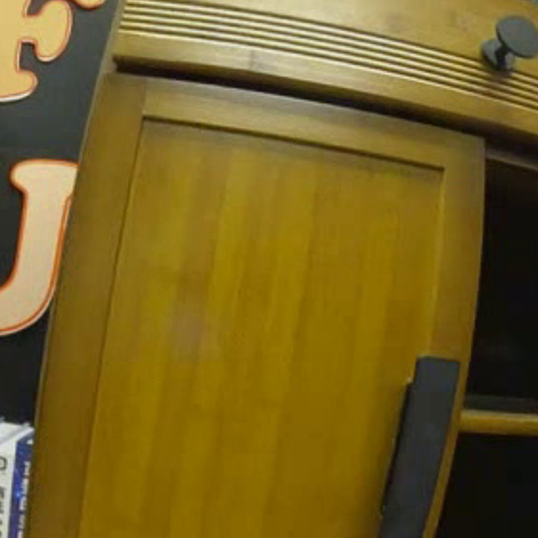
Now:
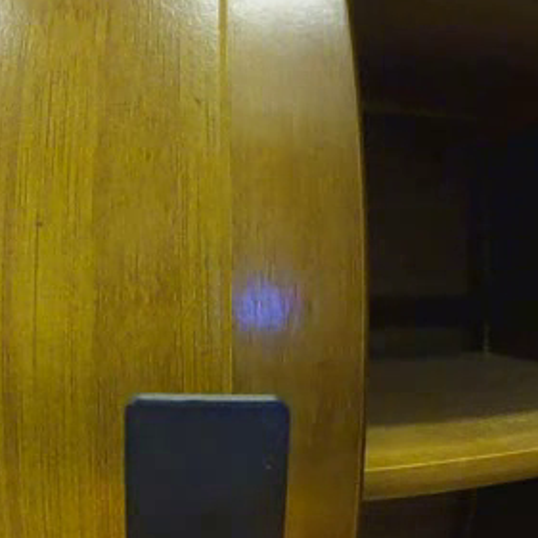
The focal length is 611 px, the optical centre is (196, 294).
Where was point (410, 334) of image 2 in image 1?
[473, 374]
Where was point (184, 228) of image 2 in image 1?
[429, 302]
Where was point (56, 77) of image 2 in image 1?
[389, 233]
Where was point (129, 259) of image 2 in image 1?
[408, 311]
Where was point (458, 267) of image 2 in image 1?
[512, 332]
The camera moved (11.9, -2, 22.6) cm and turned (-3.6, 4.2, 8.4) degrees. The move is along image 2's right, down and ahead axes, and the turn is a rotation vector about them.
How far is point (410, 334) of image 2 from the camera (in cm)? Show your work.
In image 1: (473, 374)
Lens distortion: too large to triangulate
Estimated depth ≈ 52.7 cm
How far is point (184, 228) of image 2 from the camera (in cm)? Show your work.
In image 1: (429, 302)
Lens distortion: too large to triangulate
Estimated depth ≈ 14.4 cm
